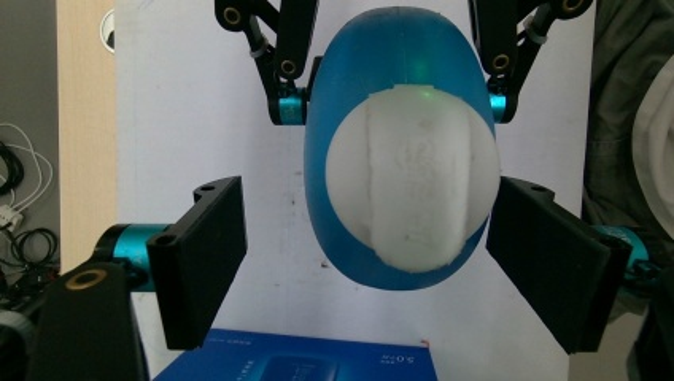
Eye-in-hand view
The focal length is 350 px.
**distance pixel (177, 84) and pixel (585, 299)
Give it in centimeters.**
41.0 cm

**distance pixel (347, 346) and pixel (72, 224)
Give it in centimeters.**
36.9 cm

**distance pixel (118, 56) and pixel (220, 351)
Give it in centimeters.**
34.2 cm

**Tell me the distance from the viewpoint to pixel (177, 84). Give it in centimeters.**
38.1 cm

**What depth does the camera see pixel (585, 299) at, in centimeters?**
7.1 cm

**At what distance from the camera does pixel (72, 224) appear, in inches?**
16.8 in

